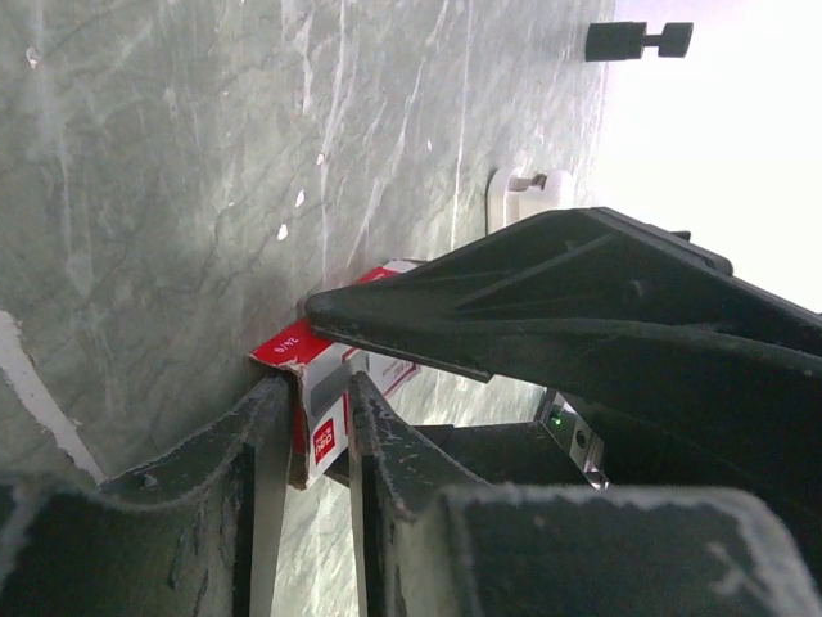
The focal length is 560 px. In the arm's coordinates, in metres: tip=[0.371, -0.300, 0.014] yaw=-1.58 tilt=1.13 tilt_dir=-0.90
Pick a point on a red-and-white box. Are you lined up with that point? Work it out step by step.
Red-and-white box: pixel (320, 360)
Where the gripper would land if lowered vertically: (317, 377)
Gap right in the image ~ -0.002 m
Gap up in the image ~ 0.006 m
Image right, in the arm's axes = (cos(yaw), sin(yaw)) = (cos(-1.58), sin(-1.58)) = (-0.009, -1.000)
Image up, in the arm's axes = (-sin(yaw), cos(yaw)) = (1.000, -0.009)
Move = gap right * image right + gap up * image up = -0.002 * (-0.009, -1.000) + 0.006 * (1.000, -0.009) = (0.006, 0.002) m
New position = tip + move = (0.371, -0.300) + (0.006, 0.002) = (0.377, -0.298) m
Distance to move = sqrt(0.006**2 + 0.002**2) = 0.006 m
Lined up (within 0.02 m)? 0.006 < 0.02, so yes
